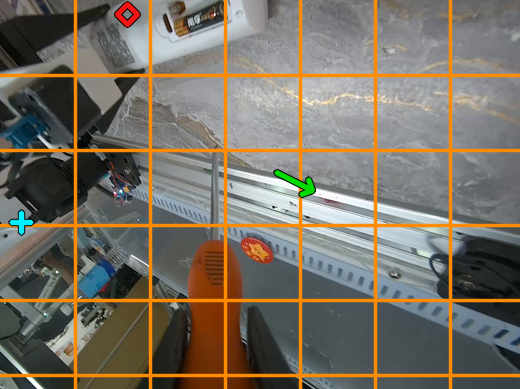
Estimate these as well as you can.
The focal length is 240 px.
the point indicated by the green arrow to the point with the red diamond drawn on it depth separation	3.1 inches.
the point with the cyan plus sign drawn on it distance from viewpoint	11.3 inches.
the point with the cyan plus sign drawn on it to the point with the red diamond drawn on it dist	12.7 inches.
